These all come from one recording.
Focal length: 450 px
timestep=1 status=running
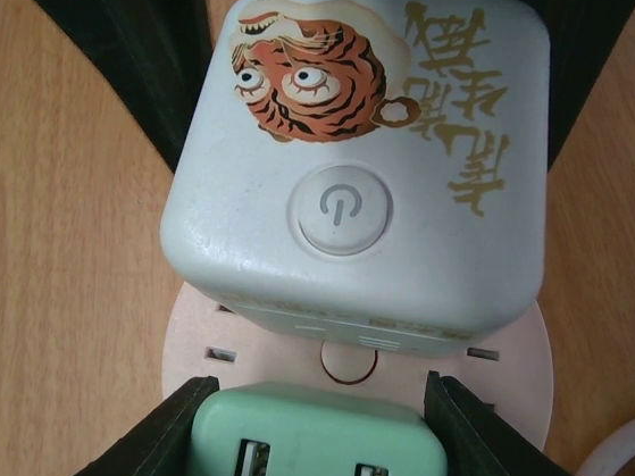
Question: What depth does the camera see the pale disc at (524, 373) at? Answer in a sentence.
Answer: The z-distance from the camera to the pale disc at (524, 373) is 13.2 cm.

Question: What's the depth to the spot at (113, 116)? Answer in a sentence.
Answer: From the viewpoint of this photo, the spot at (113, 116) is 18.1 cm away.

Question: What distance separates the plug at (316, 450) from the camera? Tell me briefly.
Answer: The camera depth at the plug at (316, 450) is 6.6 cm.

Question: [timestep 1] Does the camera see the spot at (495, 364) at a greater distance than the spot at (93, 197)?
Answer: no

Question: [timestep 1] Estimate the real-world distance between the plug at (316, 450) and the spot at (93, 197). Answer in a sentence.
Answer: The real-world distance between the plug at (316, 450) and the spot at (93, 197) is approximately 14.2 cm.

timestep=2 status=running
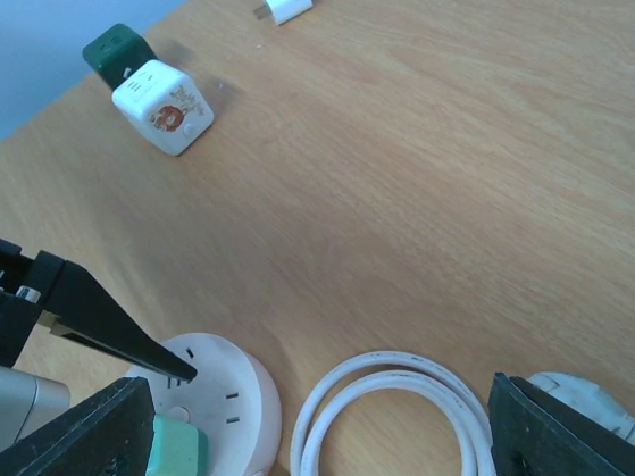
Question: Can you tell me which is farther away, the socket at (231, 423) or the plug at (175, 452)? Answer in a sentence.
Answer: Out of the socket at (231, 423) and the plug at (175, 452), the one further from the camera is the socket.

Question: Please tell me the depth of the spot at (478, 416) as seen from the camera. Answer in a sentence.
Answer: Measured from the camera, the spot at (478, 416) is 22.1 cm away.

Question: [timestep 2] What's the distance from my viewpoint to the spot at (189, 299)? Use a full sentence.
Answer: The distance between the camera and the spot at (189, 299) comes out to 31.9 cm.

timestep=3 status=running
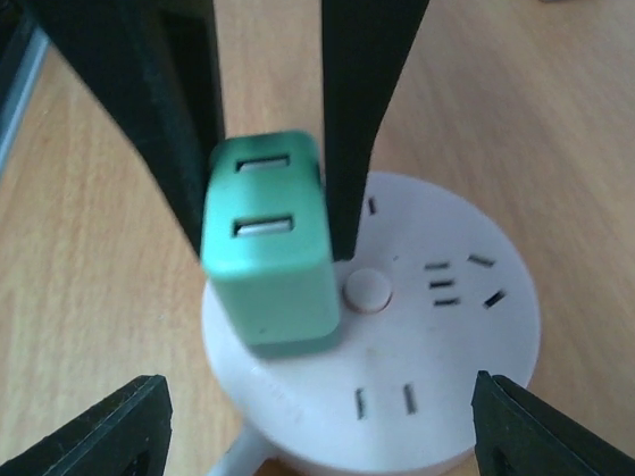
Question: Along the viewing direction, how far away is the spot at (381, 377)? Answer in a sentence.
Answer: The picture puts the spot at (381, 377) at a depth of 11.7 cm.

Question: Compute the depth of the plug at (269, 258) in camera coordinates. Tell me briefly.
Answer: The depth of the plug at (269, 258) is 8.6 cm.

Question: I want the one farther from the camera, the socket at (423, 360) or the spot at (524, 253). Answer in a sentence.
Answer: Of the socket at (423, 360) and the spot at (524, 253), the camera is farther from the spot at (524, 253).

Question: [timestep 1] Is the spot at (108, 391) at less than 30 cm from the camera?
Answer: yes

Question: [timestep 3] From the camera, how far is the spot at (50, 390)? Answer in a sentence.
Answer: The spot at (50, 390) has a depth from the camera of 14.8 cm.

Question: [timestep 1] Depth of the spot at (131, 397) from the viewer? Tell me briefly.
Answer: The spot at (131, 397) is at a depth of 14.4 cm.

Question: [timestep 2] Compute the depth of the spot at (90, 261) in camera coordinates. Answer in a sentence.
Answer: The picture puts the spot at (90, 261) at a depth of 37.2 cm.

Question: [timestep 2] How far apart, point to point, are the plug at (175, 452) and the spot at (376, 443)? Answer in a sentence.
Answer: Taking depth into account, the plug at (175, 452) and the spot at (376, 443) are 10.1 cm apart.

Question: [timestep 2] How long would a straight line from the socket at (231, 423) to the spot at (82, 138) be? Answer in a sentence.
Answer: From the socket at (231, 423) to the spot at (82, 138) it is 38.2 cm.

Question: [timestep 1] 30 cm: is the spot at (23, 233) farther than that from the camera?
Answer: no

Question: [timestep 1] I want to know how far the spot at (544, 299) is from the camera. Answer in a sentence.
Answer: From where the picture was taken, the spot at (544, 299) is about 14.2 cm away.

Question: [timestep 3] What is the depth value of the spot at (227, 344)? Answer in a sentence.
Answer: Seen from the camera, the spot at (227, 344) lies at a depth of 12.4 cm.

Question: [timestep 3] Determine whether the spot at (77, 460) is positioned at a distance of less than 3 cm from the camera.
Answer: no

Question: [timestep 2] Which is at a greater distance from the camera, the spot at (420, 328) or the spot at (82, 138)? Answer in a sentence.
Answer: Between the spot at (420, 328) and the spot at (82, 138), the more distant from the lens is the spot at (82, 138).

